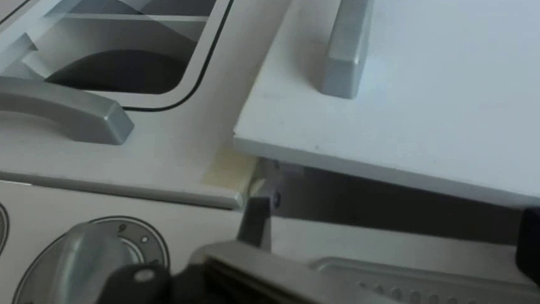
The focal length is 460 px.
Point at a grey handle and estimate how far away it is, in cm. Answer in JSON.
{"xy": [346, 54], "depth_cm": 16.3}
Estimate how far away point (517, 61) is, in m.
0.18
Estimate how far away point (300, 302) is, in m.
0.09
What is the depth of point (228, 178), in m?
0.20
